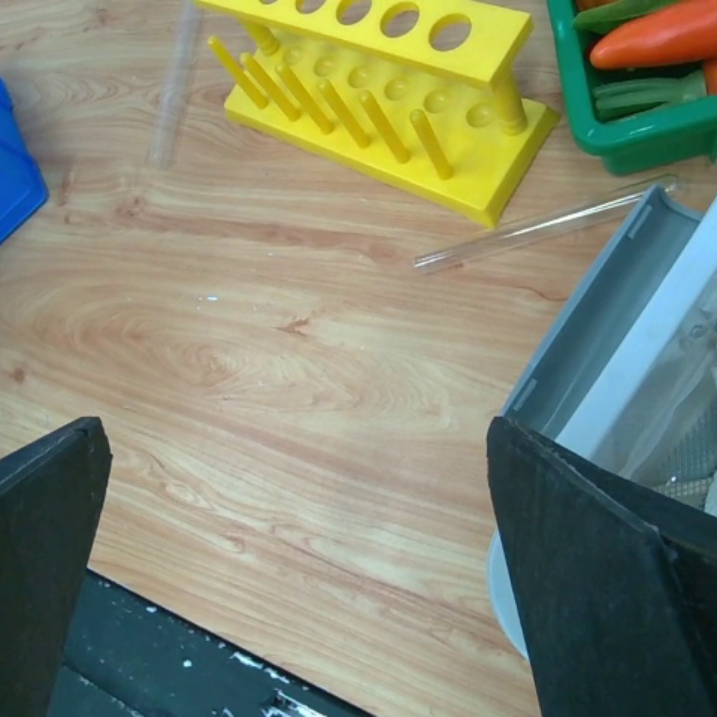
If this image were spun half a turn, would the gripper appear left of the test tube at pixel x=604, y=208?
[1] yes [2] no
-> [2]
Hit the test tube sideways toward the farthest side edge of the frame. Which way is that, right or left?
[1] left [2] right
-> [1]
